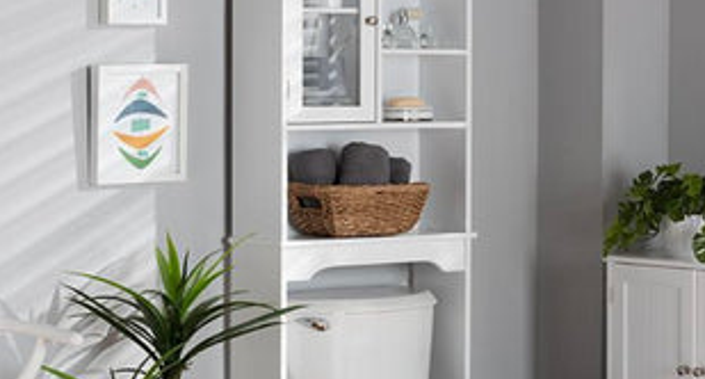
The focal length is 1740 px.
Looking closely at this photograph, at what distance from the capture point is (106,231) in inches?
172

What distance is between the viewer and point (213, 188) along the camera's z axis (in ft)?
14.9

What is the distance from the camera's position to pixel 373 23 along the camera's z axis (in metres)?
4.56

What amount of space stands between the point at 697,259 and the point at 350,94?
1007 millimetres

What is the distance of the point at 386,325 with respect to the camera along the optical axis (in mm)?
4642

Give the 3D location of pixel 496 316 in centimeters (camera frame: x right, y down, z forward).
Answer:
(42, 37, 512)

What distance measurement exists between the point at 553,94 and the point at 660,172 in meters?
0.50

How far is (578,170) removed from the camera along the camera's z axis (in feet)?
16.5

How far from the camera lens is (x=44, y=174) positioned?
428 cm

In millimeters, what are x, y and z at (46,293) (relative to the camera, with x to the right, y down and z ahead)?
(-753, 256, 4294)

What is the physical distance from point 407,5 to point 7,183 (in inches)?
50.6

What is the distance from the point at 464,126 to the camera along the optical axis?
15.6 feet

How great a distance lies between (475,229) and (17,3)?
155cm

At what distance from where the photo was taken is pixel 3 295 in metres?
4.22

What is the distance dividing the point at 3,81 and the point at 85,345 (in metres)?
0.67

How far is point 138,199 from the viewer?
14.5ft

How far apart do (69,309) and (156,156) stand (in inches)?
17.4

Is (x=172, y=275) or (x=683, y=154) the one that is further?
(x=683, y=154)

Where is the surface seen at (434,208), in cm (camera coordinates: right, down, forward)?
(23, 6, 497)
